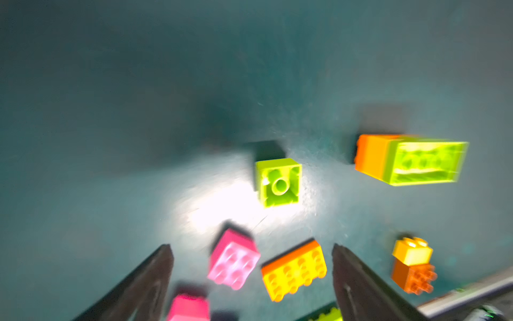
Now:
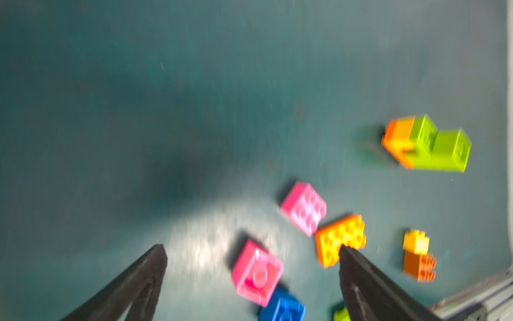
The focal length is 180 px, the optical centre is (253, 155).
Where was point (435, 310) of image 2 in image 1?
[440, 304]
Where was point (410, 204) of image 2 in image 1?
[407, 209]
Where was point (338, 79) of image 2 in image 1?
[272, 83]
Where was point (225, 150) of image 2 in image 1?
[128, 220]
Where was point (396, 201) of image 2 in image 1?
[382, 211]
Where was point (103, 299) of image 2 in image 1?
on the gripper
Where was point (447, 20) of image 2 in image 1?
out of view
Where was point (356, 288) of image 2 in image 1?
on the gripper
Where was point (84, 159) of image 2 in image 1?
out of view
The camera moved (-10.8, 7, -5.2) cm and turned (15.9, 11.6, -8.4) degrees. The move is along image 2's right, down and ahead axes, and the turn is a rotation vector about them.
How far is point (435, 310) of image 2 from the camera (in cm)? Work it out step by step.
In image 1: (440, 304)
Lens distortion: small, but non-square pixels can throw off triangulation
Estimated depth ≈ 28.4 cm
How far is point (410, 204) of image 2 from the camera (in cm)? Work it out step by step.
In image 1: (407, 209)
Lens distortion: small
Without the rotation = (407, 209) rotated by (-15.9, -11.6, 8.4) degrees = (356, 278)
Parallax in y = 278 - 204 = 74 px
Pixels from centre = 278 - 155 = 123 px
Depth = (focal length * move down - pixels from centre * move ahead) / parallax = (180 * 7 - 123 * (-5.2)) / 74 = (1260 - (-639.6)) / 74 = 1899.6 / 74 = 25.7 cm
